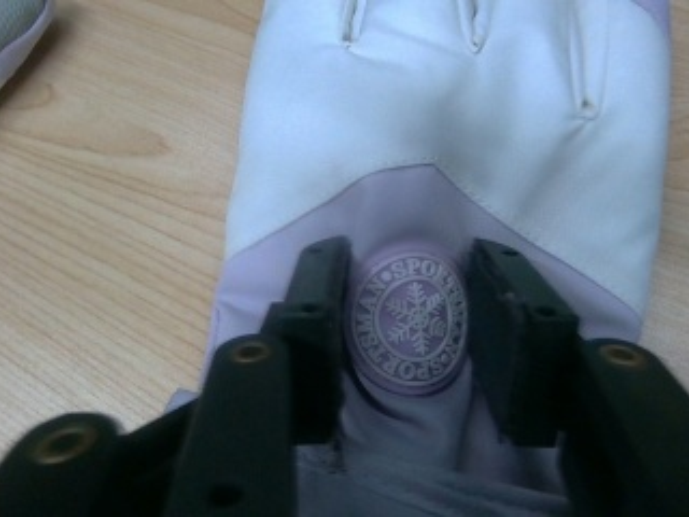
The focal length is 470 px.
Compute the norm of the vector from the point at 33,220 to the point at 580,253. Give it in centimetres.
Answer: The distance is about 15.3 centimetres.
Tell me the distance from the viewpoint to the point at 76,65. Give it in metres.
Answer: 0.169 metres from the camera.
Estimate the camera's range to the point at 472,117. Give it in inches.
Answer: Close to 3.2 inches.
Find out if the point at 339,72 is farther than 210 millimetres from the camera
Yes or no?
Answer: No
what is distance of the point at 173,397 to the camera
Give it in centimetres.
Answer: The point at 173,397 sits about 12.1 centimetres away.
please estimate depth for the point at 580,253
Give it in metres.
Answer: Looks like 0.081 metres.
